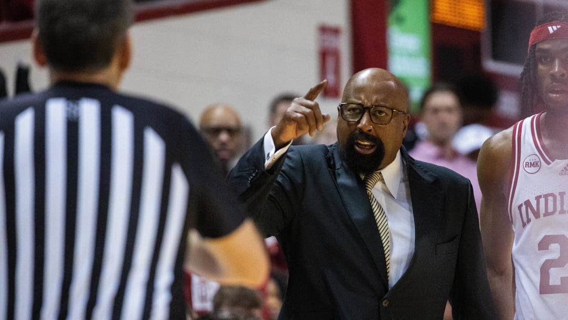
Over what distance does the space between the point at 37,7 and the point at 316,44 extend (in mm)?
14918

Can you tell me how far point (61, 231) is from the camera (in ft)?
12.4

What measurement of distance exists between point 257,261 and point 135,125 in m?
0.50

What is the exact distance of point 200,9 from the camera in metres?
13.0

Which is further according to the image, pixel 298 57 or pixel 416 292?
pixel 298 57

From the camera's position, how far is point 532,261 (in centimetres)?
666

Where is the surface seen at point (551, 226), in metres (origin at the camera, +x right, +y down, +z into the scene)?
(1.03, 0.25, 6.59)

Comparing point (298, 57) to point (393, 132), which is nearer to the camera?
point (393, 132)

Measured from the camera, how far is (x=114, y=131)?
3908 mm

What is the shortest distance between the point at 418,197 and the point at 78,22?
306 cm

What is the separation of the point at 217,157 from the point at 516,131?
4.32 meters

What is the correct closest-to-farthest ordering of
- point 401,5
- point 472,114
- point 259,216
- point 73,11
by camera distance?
point 73,11, point 259,216, point 472,114, point 401,5

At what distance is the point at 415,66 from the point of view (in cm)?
2116

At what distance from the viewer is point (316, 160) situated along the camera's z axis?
680 centimetres

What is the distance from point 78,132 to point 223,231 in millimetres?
493

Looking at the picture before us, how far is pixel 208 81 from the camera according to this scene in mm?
16516

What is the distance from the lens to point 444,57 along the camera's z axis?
22703 mm

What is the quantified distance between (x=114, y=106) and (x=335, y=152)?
300 centimetres

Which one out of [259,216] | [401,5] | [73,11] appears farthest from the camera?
[401,5]

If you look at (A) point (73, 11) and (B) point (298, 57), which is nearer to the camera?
(A) point (73, 11)

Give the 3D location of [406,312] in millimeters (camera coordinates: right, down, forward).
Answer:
(454, 565, 6348)

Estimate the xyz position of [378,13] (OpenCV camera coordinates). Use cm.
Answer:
(110, -169, 1991)

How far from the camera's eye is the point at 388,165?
6836 millimetres
